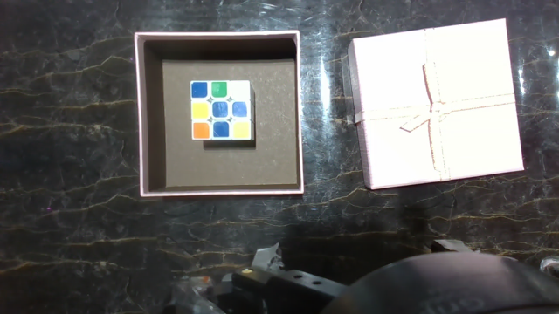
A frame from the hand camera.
Where in the image do you see any box, and how far from the camera (in millimetres)?
154,113, 390mm
What distance separates the spot at pixel 37,12 from the lid at pixel 438,104? Roughly is fine.
426mm
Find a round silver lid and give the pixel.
not in this picture
The spot at pixel 257,207 and the cube: which one is nearer to the camera?
the cube
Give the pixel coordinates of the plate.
no plate in this image
